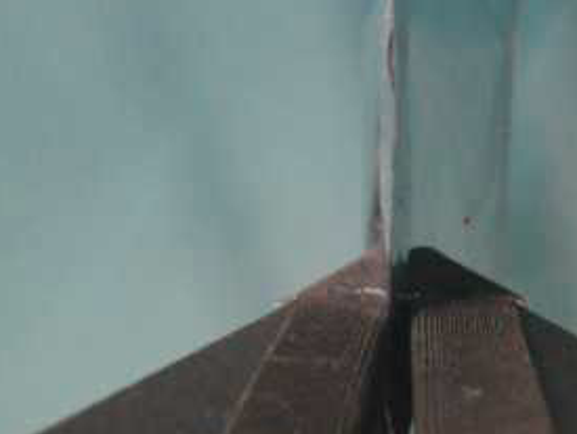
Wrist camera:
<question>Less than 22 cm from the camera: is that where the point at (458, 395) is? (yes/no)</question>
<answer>yes</answer>
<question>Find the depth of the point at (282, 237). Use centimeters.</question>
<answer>approximately 35.1 cm</answer>
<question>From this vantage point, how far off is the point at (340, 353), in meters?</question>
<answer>approximately 0.113 m</answer>
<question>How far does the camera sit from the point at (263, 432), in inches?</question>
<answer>approximately 3.7 in</answer>
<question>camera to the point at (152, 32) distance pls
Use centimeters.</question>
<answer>approximately 34.3 cm</answer>
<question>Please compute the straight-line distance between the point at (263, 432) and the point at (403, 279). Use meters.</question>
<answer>approximately 0.044 m</answer>
